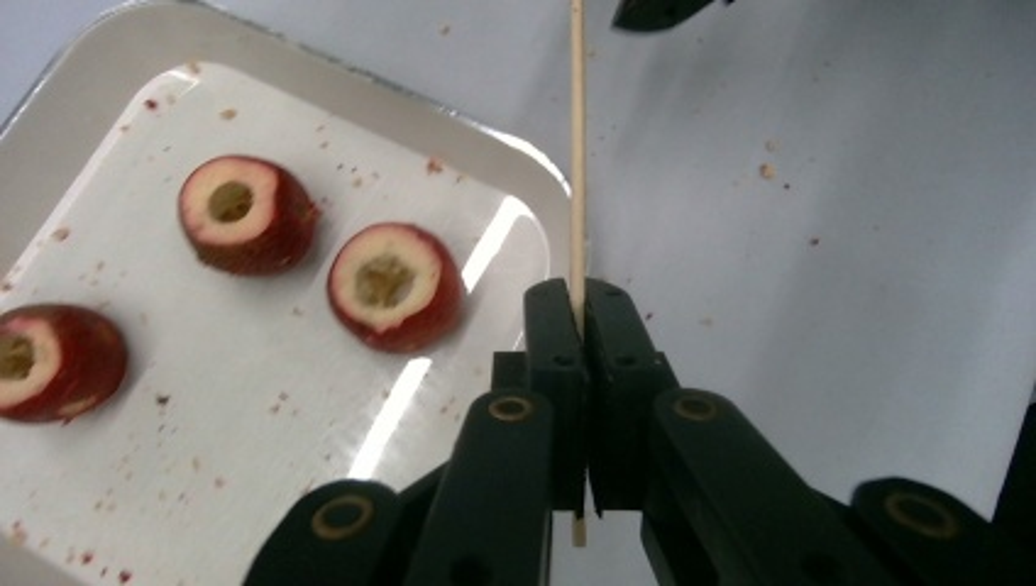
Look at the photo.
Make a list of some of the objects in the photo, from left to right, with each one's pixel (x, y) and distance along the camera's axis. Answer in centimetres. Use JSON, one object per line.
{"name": "cored red apple", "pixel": [57, 362], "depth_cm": 12.0}
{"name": "white tray", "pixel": [238, 399], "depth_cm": 13.5}
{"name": "cored red apple", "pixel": [243, 216], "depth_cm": 12.8}
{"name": "cored red apple", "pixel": [394, 286], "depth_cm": 12.1}

